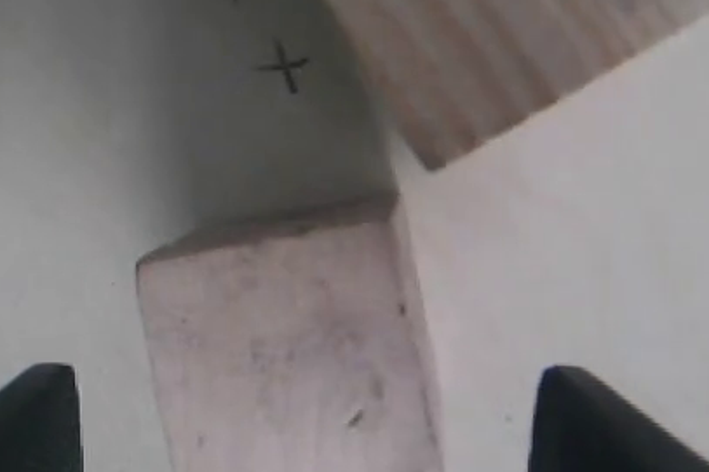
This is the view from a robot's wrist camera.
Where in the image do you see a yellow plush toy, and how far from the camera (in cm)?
Not in view
Point to a small pencil cross, then give the depth in cm.
(286, 67), 16 cm
